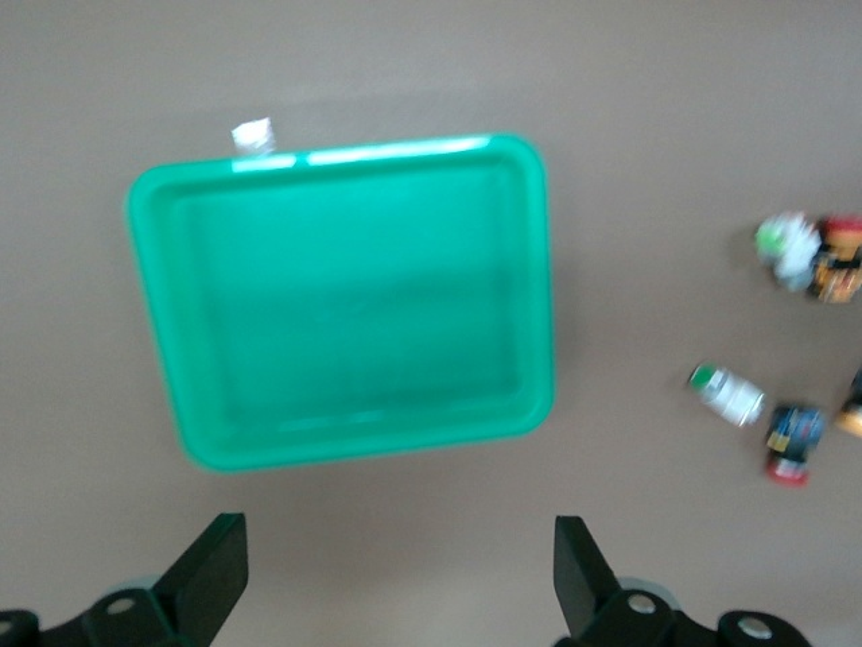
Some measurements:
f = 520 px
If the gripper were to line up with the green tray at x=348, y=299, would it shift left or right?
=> left
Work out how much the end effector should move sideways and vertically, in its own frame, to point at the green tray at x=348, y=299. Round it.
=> 0.07 m to the left, 0.06 m up
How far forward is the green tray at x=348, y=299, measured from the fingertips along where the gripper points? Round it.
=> approx. 0.31 m
